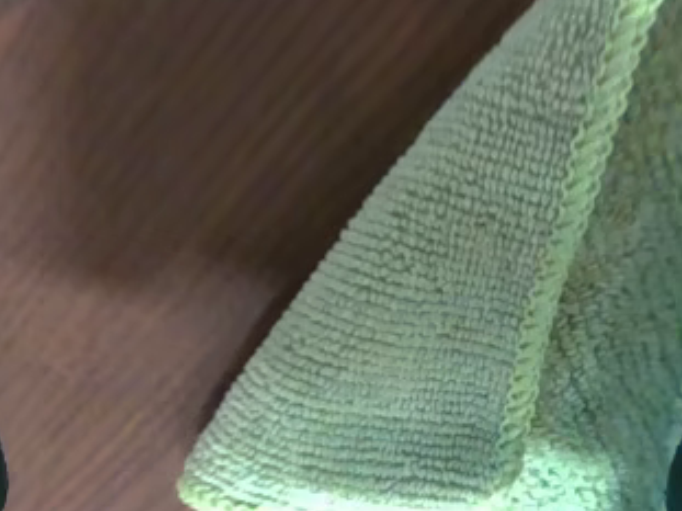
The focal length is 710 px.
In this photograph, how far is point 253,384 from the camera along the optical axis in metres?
0.118

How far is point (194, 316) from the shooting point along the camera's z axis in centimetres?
13.3

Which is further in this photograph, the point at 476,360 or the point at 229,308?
the point at 229,308

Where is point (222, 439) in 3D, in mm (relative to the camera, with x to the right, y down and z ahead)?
(-20, 30, 120)

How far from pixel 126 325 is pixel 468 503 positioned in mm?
72

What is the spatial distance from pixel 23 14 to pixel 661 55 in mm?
110

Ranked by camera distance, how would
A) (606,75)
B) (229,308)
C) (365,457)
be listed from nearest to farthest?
(606,75)
(365,457)
(229,308)

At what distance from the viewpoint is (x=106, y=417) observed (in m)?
0.144

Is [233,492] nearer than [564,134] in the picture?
No

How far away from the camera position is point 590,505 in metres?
0.116

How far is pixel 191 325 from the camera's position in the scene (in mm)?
134

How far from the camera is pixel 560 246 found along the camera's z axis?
0.313 ft

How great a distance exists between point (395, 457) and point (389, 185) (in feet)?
0.133

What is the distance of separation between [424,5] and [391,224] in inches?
1.40

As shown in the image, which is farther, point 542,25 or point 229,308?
point 229,308

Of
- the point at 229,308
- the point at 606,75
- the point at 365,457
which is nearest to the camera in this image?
the point at 606,75

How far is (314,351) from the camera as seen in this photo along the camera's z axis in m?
0.112

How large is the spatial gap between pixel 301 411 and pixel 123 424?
0.158 feet

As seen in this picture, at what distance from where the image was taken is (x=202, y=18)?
119mm

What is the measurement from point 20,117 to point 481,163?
9.0cm

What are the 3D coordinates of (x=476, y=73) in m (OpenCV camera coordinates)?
(0.019, -0.025, 0.097)

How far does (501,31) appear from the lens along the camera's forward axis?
4.22 inches

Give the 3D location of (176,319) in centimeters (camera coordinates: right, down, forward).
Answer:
(-3.1, 1.2, 13.4)
